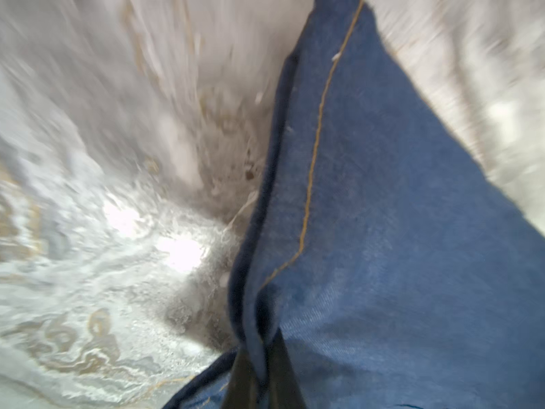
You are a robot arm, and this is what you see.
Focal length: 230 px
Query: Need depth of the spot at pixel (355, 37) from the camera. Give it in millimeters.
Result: 107 mm
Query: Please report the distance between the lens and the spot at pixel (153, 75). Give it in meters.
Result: 0.091 m
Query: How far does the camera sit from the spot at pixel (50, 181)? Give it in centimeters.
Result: 9.2 cm
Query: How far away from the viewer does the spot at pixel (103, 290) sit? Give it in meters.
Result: 0.114 m
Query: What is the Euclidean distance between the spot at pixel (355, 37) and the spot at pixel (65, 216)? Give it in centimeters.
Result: 15.0 cm
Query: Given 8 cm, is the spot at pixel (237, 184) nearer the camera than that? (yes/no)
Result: No
